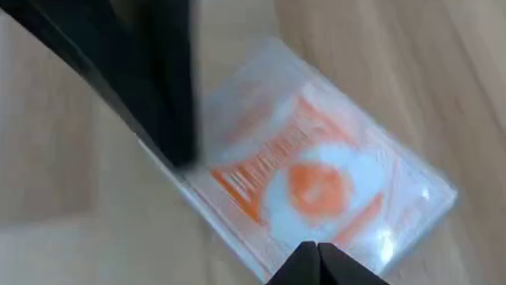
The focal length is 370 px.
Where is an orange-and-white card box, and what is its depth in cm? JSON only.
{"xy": [303, 175], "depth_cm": 14.5}
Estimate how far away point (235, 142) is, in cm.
15.4
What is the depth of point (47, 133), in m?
0.162
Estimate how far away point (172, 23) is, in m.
0.106
